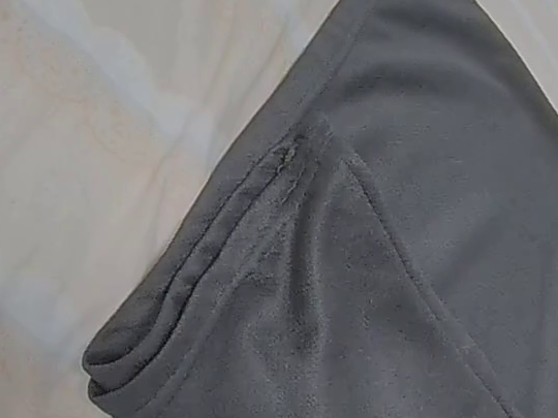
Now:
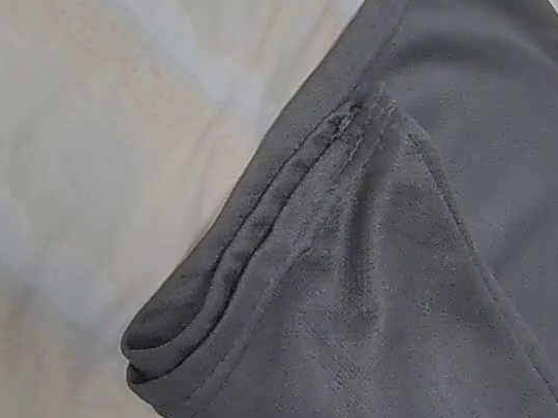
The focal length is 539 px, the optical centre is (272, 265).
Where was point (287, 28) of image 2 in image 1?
[237, 66]
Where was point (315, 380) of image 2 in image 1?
[264, 392]
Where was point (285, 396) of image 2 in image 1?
[236, 407]
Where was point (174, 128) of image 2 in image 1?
[130, 163]
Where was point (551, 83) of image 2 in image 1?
[499, 106]
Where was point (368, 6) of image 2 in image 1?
[316, 42]
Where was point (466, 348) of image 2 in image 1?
[412, 360]
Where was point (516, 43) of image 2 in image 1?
[463, 70]
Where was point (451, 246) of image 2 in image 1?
[395, 265]
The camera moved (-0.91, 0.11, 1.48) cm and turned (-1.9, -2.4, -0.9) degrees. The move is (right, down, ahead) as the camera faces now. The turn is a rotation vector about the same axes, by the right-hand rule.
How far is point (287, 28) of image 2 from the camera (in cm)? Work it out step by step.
In image 1: (237, 66)
Lens distortion: too large to triangulate
Depth by eye ≈ 17.8 cm
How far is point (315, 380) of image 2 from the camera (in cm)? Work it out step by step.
In image 1: (264, 392)
Lens distortion: small
Corrected for the turn = (264, 392) rotated by (1.9, 2.4, 0.9) degrees = (285, 373)
Parallax in x = 285 - 315 = -30 px
Pixels from centre = 285 - 272 = 13 px
Depth = (focal length · move right - pixels from centre · move ahead) / parallax = (539 · (-0.91) - 13 · 1.48) / (-30) = (-490.49 - 19.24) / (-30) = -509.73 / (-30) = 17.0 cm
